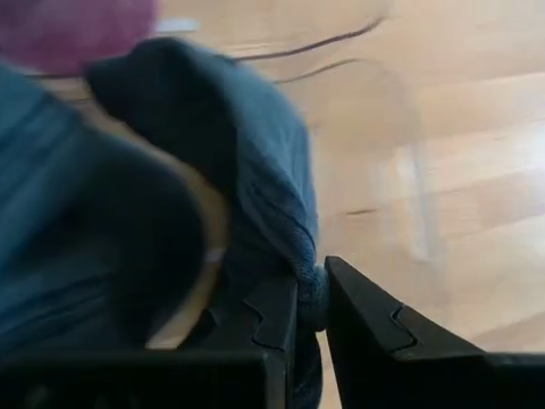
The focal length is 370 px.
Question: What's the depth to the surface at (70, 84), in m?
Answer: 0.262

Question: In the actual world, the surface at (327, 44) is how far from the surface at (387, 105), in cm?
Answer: 7.5

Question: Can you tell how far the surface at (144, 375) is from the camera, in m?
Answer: 0.034

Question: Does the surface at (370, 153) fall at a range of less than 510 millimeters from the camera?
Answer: yep

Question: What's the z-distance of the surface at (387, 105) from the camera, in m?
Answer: 0.333

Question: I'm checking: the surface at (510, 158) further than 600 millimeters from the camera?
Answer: nope

